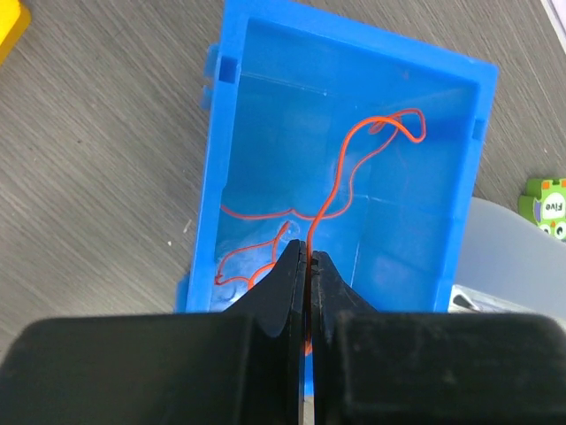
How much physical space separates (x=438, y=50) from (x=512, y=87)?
0.20 meters

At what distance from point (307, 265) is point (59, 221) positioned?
21.0 centimetres

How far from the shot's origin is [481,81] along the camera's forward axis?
0.20 m

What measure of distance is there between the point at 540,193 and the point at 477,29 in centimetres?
16.3

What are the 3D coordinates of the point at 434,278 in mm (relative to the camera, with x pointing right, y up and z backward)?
(91, -39, -221)

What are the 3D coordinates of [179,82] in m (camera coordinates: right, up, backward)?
(-0.071, 0.090, -0.273)

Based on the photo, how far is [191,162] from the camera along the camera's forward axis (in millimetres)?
283

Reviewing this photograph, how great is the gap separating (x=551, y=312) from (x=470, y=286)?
5.8 centimetres

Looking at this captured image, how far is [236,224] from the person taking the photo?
0.29m

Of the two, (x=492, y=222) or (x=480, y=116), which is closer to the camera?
(x=480, y=116)

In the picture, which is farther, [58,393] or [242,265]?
[242,265]

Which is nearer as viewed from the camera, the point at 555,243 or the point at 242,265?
the point at 555,243

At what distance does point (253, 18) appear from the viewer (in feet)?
0.56

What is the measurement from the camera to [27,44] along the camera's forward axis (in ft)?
0.82

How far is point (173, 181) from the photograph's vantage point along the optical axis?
0.925 ft

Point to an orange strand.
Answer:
(345, 147)

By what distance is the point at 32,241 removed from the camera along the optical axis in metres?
0.27

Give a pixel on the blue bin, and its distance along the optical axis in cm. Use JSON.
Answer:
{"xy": [217, 177], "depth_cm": 17.9}

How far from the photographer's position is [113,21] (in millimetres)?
258
